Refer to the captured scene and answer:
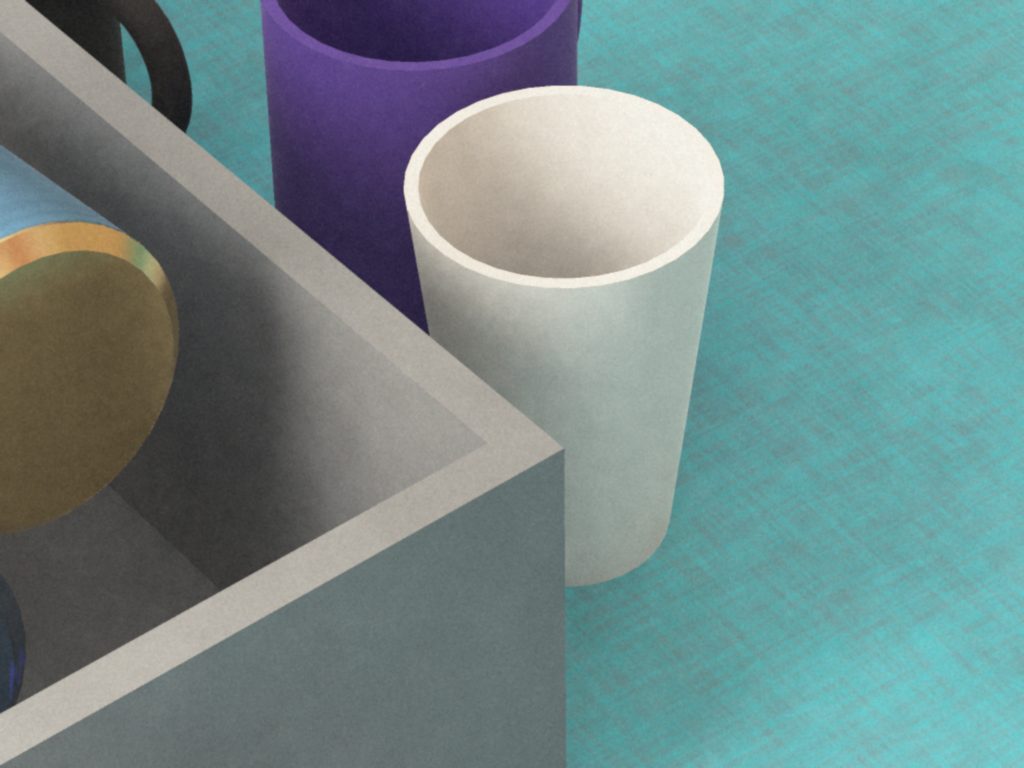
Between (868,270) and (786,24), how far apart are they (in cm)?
10.2

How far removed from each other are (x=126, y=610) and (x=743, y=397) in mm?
159

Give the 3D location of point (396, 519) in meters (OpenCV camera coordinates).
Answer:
(-0.021, 0.025, 0.720)

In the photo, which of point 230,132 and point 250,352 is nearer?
point 250,352

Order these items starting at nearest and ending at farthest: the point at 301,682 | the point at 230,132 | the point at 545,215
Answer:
the point at 301,682 → the point at 545,215 → the point at 230,132

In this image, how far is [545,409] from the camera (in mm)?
831

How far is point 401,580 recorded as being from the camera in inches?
28.46

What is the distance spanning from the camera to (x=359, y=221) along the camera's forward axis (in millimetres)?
882

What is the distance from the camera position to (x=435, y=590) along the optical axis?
28.80 inches

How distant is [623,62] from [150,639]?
360 millimetres

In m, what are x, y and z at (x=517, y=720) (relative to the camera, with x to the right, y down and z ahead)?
(0.001, 0.067, 0.773)

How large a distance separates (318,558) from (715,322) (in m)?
0.25

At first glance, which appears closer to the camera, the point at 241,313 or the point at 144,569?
the point at 241,313

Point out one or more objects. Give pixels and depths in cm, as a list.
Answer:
- cup (585, 335): 81.4 cm

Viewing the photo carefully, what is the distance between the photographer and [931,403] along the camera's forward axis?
92.0cm

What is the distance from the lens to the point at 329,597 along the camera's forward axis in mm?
711

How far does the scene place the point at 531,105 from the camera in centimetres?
85.2

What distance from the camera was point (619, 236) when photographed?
87.0 cm
